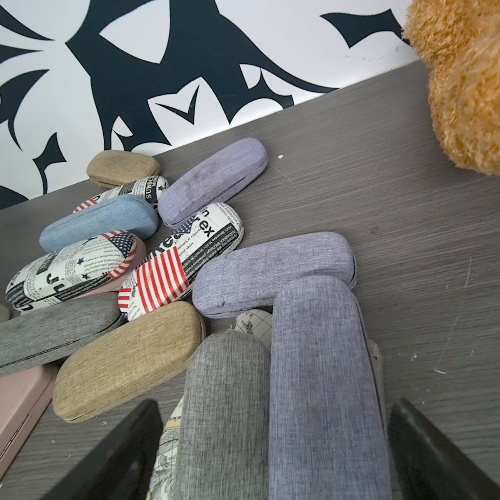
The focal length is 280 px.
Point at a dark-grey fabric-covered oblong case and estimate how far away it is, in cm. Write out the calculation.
Position in the image: (44, 336)
Opposite edges: (29, 313), (46, 363)
Size in pixels = sqrt((46 - 29)**2 + (363 - 313)**2) = 53 px
True size ~ 5.4 cm
Distance from the camera = focal length * true size / size in pixels = 280 * 5.4 / 53 = 28.5 cm
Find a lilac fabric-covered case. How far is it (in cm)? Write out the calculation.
Position in the image: (214, 181)
Opposite edges: (160, 215), (264, 149)
Size in pixels = sqrt((264 - 160)**2 + (215 - 149)**2) = 123 px
True size ~ 15.4 cm
Distance from the camera = focal length * true size / size in pixels = 280 * 15.4 / 123 = 35.1 cm
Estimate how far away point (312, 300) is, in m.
0.19
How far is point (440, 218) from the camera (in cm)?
26.2
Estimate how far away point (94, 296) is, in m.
0.31
